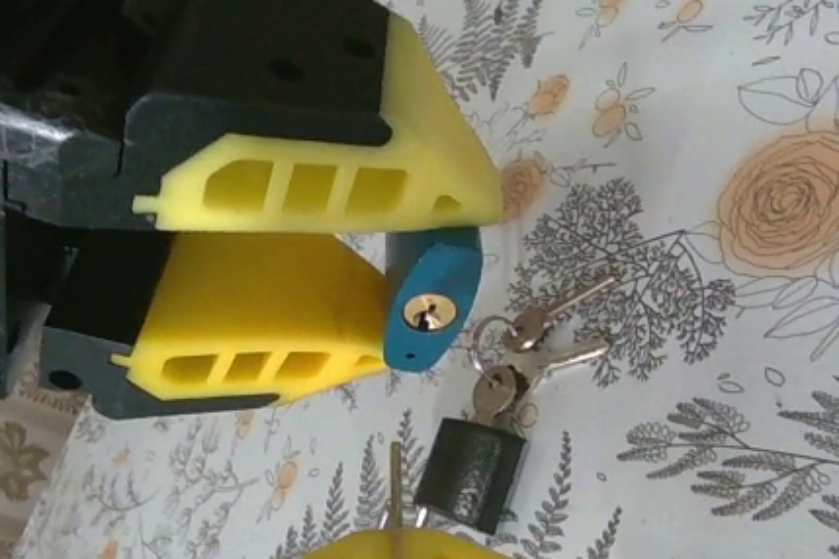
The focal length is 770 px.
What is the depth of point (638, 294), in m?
0.212
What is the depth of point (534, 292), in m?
0.245
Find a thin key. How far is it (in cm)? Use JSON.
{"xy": [495, 389], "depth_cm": 23.1}
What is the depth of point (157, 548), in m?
0.374
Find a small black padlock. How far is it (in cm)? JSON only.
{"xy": [474, 458], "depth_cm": 21.6}
